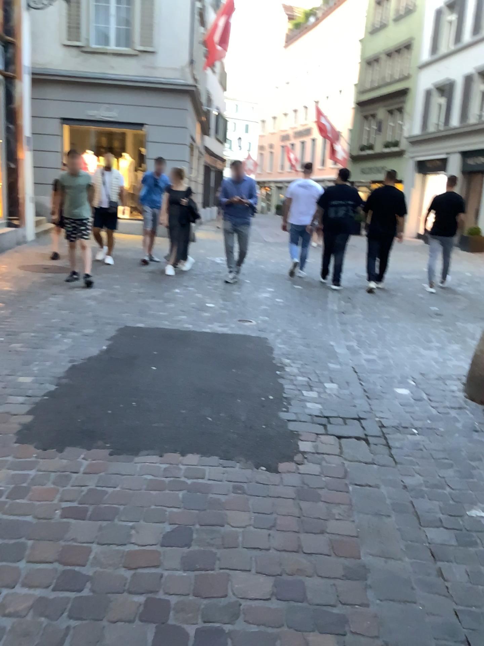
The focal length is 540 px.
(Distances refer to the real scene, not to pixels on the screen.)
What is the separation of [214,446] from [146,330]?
83.2 inches

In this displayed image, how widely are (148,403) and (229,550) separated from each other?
134 cm

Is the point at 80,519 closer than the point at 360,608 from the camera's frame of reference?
No

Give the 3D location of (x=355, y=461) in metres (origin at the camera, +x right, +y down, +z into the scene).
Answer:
(0.56, 0.71, 2.63)

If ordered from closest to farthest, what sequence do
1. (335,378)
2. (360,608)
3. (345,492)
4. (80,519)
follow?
(360,608), (80,519), (345,492), (335,378)

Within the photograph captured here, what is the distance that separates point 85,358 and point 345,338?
7.52ft

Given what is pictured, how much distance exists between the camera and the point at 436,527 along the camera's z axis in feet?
7.08

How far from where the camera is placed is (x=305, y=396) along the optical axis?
343 cm

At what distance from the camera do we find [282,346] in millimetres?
4496

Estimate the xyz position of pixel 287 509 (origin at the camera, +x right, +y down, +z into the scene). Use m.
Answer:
(0.19, 0.78, 2.18)

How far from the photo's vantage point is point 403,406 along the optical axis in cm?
336

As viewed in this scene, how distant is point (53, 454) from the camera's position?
2477 mm

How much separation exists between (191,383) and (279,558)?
1703mm

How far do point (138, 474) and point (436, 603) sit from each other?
4.12 ft

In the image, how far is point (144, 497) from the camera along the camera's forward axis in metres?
2.18

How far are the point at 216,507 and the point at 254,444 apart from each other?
2.02 feet

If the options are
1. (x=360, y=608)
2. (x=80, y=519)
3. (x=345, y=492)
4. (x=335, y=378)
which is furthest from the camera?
(x=335, y=378)

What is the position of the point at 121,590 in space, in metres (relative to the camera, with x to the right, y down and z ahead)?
(-0.37, 0.85, 1.68)

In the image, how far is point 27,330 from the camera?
4.38 m

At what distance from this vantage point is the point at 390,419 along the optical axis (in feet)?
10.4

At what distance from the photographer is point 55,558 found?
1.80 m

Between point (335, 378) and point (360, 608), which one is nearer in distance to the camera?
point (360, 608)
